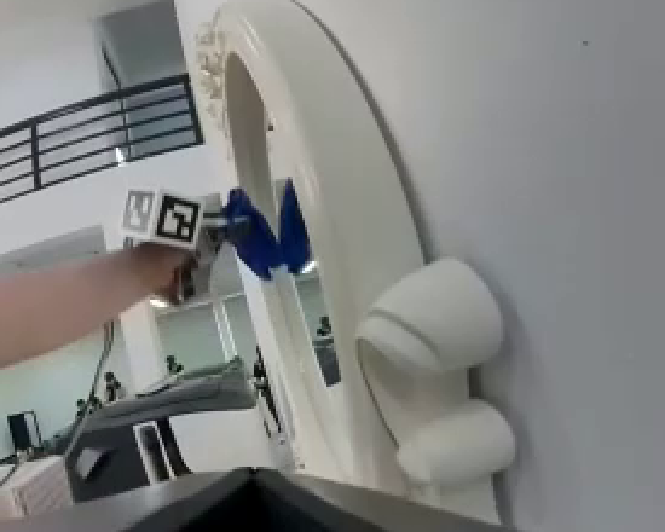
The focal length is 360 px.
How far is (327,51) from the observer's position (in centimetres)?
22.6

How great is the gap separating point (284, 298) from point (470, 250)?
1.704 feet

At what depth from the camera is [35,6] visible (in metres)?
2.703

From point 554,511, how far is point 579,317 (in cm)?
9.0

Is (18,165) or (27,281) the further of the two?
(18,165)

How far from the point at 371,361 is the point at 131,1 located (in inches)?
180.10

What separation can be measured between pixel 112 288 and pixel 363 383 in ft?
1.148

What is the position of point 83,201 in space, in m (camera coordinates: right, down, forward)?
(-1.932, -0.544, 2.439)

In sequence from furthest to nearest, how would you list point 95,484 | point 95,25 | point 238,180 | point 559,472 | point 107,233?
point 95,25 → point 107,233 → point 95,484 → point 238,180 → point 559,472

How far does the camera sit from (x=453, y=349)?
152 millimetres

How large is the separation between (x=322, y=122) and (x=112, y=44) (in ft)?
14.624

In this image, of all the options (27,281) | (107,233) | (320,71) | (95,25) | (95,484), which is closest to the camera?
(320,71)

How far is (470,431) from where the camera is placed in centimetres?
15.6

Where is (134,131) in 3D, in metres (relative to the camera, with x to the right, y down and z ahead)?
(-1.685, -1.219, 2.809)

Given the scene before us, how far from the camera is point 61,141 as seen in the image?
102.44 inches

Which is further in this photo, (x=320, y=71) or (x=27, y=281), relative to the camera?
(x=27, y=281)

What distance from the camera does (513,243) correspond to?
0.144 m

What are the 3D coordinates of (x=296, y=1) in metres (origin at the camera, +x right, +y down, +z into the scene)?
(-0.021, -0.224, 0.276)

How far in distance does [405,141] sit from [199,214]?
0.986 feet

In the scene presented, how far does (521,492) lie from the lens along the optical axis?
0.514 feet

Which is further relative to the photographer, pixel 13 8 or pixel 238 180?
pixel 13 8

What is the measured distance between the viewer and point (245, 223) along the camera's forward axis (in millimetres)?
507

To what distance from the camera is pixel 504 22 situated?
114 millimetres
